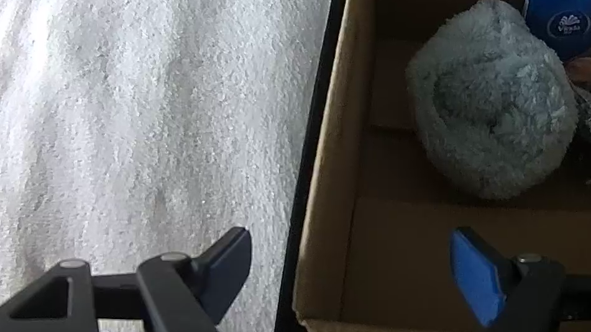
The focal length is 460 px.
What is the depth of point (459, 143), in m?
0.207
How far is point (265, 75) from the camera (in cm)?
30.2
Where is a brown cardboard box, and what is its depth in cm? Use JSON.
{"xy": [374, 290], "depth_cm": 21.9}
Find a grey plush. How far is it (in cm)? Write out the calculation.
Location: (491, 94)
Endpoints: (431, 37), (550, 173)
Size in pixels = √((550 - 431)² + (173 - 37)²) = 181 px
Real size ≈ 8.5 cm
Distance from the camera = focal length × real size / size in pixels = 460 × 8.5 / 181 = 21.6 cm
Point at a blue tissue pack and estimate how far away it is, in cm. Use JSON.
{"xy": [567, 13], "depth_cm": 22.1}
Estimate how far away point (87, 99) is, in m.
0.313
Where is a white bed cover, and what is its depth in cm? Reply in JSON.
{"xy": [91, 74], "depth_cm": 32.5}
